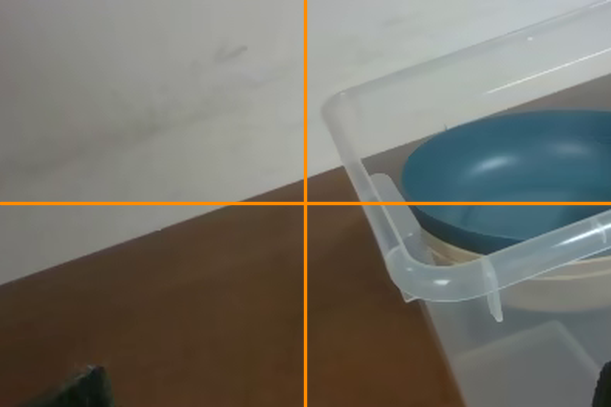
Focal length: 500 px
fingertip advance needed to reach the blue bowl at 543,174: 314 mm
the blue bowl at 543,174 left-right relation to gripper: right
